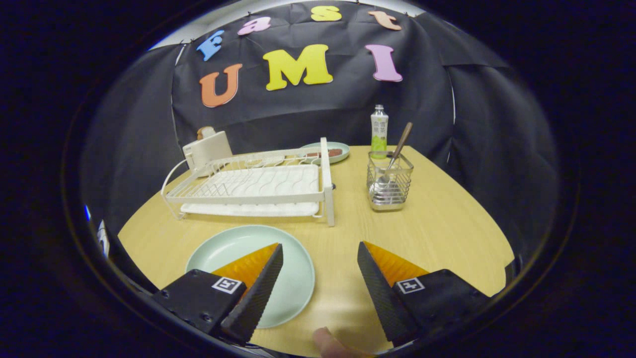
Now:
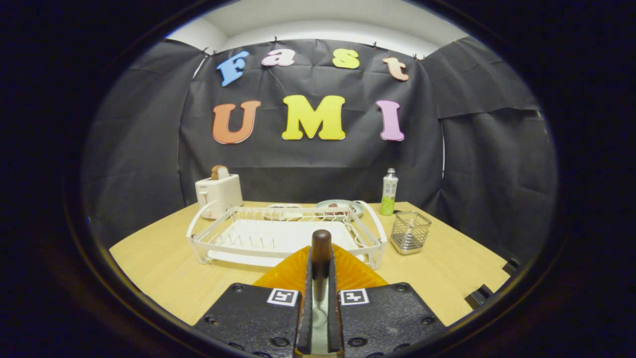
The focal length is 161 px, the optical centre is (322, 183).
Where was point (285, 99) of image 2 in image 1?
[265, 56]
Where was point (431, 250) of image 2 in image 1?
[417, 208]
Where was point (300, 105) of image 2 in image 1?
[280, 58]
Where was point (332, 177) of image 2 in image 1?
[322, 122]
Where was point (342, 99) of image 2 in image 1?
[325, 46]
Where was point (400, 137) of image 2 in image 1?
[398, 78]
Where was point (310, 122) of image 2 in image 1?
[293, 70]
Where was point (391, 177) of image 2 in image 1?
[379, 114]
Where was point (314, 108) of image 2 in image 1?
[295, 58]
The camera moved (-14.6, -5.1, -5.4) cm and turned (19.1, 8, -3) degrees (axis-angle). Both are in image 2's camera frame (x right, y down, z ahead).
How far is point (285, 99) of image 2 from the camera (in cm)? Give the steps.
Match in image 1: (265, 56)
Lens distortion: too large to triangulate
Depth ~ 75.6 cm
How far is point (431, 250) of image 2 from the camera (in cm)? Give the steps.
Match in image 1: (417, 208)
Lens distortion: too large to triangulate
Depth ~ 31.0 cm
